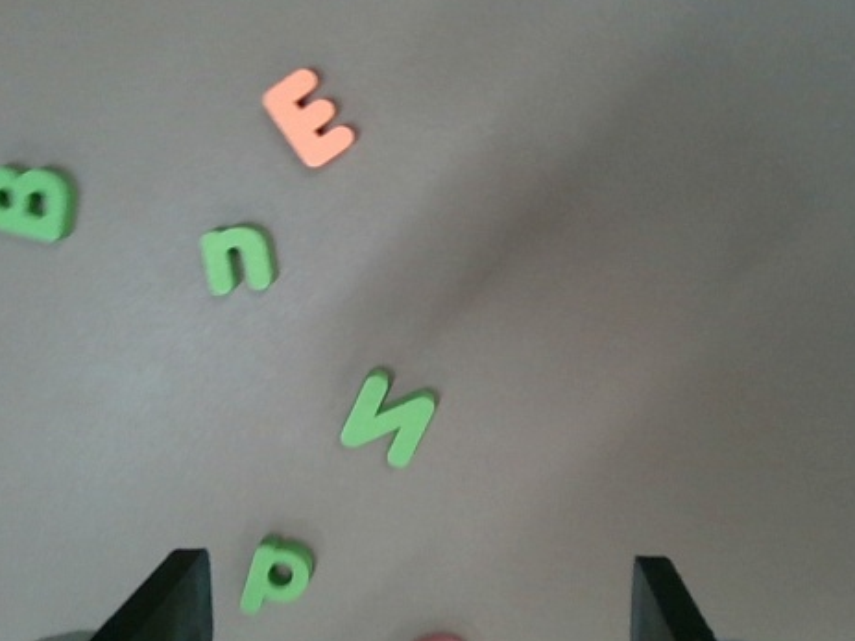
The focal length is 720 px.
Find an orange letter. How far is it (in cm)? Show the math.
Location: (300, 122)
Edge pixels: (283, 81), (333, 156)
Apparent size = sqrt((333 - 283)^2 + (156 - 81)^2) = 90 px
Physical size: about 3.1 cm
Depth = focal length * physical size / apparent size = 720 * 3.1 / 90 = 24.8 cm
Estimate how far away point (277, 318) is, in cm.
28.0
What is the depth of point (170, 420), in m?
0.29
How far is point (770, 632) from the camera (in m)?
0.32
